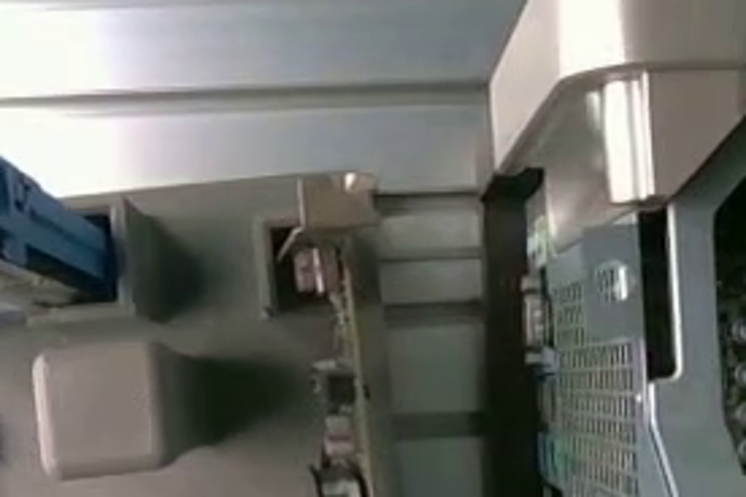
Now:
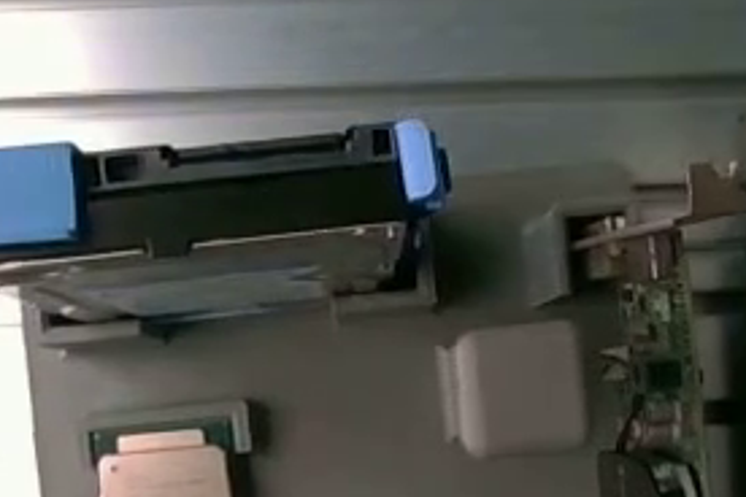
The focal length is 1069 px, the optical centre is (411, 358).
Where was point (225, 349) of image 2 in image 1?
out of view
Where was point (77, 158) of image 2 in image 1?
out of view
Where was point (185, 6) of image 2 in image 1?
out of view
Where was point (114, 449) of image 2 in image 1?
out of view
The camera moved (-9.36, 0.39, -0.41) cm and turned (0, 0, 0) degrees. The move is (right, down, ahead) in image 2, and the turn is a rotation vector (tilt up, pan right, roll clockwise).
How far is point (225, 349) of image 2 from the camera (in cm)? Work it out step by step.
Match in image 1: out of view, so can't triangulate
Depth by eye ≈ 36.9 cm
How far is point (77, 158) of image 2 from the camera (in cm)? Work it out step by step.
Match in image 1: out of view, so can't triangulate
Depth by eye ≈ 22.1 cm
